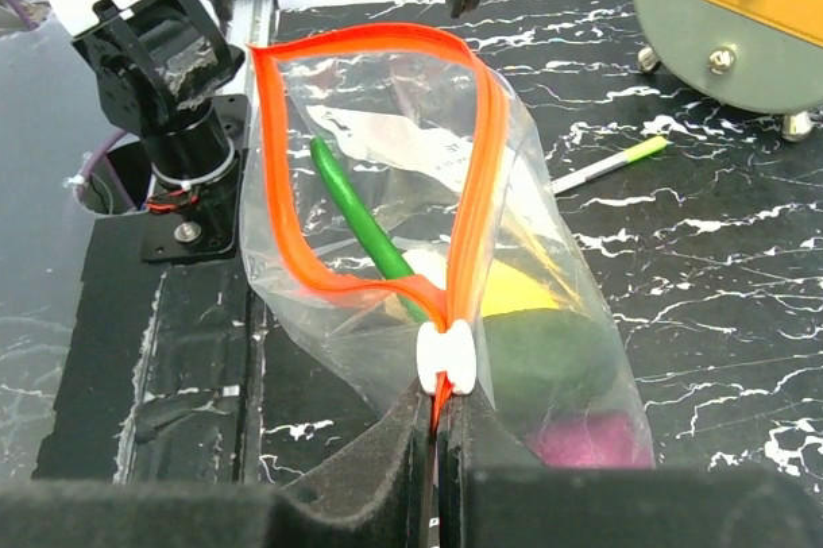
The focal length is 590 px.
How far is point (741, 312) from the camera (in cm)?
41.7
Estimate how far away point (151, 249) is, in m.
0.44
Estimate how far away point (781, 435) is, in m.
0.36
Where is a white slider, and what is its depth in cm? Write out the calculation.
Location: (445, 351)
Opposite edges: (416, 357), (475, 357)
Span in the image = 475 − 416 = 59 px
Actual span ≈ 1.3 cm
Depth = focal length × actual span ÷ span in the image = 590 × 1.3 ÷ 59 = 13.0 cm
